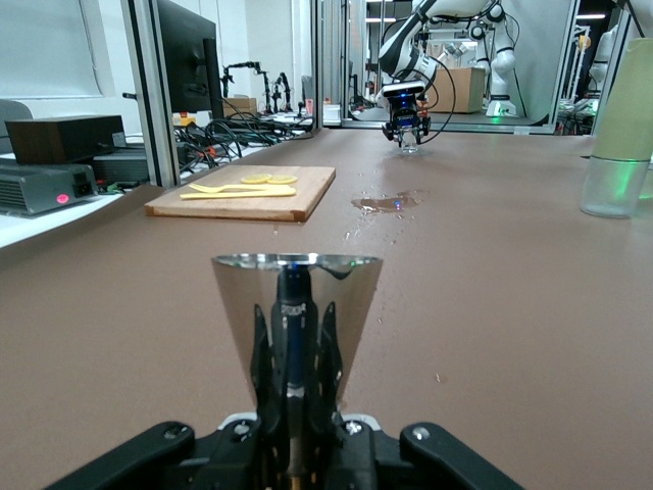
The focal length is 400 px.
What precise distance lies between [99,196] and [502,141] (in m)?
1.299

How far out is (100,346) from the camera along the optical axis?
0.284m

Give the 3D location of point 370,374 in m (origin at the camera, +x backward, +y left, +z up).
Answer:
(-0.257, -0.027, -0.081)

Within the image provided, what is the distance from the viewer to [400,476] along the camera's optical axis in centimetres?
10.6

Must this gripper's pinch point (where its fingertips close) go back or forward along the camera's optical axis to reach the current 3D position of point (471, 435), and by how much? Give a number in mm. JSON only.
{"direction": "forward", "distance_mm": 47}

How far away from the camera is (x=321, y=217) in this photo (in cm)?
56.8

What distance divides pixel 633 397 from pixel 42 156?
829mm

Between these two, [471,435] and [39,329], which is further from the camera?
[39,329]

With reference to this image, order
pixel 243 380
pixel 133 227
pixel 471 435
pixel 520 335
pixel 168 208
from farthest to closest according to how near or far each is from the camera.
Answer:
pixel 168 208, pixel 133 227, pixel 520 335, pixel 243 380, pixel 471 435

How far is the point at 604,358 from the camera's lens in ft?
0.890

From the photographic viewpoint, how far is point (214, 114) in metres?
1.363

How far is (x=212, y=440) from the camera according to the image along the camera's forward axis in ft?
0.371

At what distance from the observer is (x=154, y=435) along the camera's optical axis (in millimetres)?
111

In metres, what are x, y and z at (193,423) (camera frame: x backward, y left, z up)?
(-0.219, 0.076, -0.097)

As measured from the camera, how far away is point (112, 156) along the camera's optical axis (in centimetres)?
74.3

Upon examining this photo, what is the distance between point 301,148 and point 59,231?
0.811 meters

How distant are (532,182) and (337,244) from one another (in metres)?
0.527

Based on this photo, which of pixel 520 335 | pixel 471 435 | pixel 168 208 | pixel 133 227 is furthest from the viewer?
pixel 168 208

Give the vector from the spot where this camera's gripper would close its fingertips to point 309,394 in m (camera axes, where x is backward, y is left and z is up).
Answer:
(0.060, -0.005, 0.024)

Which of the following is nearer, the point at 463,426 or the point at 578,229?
the point at 463,426

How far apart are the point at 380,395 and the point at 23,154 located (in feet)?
2.404

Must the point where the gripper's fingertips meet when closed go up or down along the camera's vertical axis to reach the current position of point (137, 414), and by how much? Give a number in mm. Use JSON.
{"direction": "down", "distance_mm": 33}

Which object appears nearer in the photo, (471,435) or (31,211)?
(471,435)

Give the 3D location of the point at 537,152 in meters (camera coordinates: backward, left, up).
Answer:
(-1.182, -0.624, 0.291)

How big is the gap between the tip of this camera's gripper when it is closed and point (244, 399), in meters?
0.087

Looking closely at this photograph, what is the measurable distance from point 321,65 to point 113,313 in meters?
1.613

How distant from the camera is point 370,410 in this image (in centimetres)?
22.8
